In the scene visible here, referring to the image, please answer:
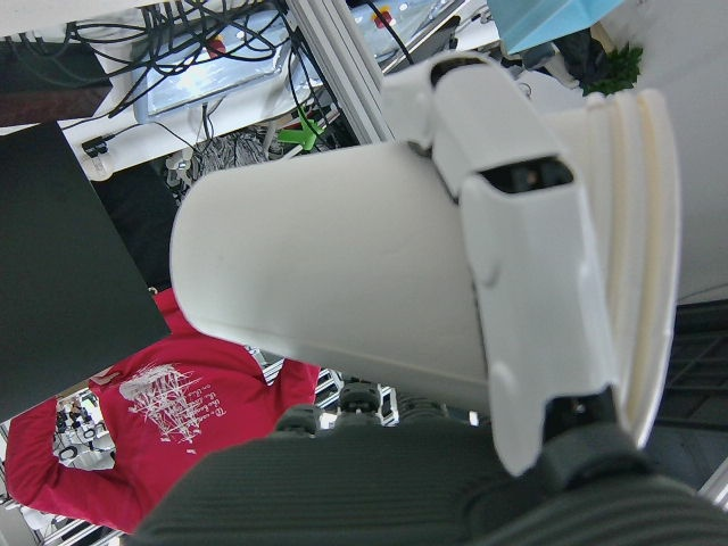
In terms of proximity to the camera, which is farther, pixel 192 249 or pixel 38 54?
pixel 38 54

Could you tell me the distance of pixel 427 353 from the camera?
0.11m

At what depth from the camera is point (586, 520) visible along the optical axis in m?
0.06

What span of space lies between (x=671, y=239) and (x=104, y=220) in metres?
0.68

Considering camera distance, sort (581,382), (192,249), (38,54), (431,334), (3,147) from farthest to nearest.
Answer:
(3,147) > (38,54) > (192,249) > (431,334) > (581,382)

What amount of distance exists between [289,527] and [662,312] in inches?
2.64

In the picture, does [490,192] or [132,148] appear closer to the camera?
[490,192]

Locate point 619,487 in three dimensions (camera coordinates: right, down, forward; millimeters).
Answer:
(31, 26, 65)

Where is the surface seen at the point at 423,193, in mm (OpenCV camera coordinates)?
(12, -17, 108)

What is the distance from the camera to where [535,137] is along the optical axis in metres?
0.08

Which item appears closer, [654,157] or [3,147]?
[654,157]

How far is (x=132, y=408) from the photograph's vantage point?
109.3cm

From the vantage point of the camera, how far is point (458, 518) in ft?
0.25

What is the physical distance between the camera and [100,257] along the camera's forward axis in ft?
2.09

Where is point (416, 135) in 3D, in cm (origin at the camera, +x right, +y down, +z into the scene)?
(1.0, -2.8, 10.4)

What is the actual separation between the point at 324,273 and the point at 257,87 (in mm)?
846

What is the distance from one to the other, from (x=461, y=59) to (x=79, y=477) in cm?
119.6

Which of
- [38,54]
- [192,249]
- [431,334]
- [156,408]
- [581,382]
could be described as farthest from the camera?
[156,408]

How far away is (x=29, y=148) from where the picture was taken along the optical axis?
25.31 inches

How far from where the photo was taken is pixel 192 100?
0.83m

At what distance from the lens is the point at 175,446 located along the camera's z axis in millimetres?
1093

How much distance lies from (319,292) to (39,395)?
606mm

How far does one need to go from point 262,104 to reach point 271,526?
3.113 ft
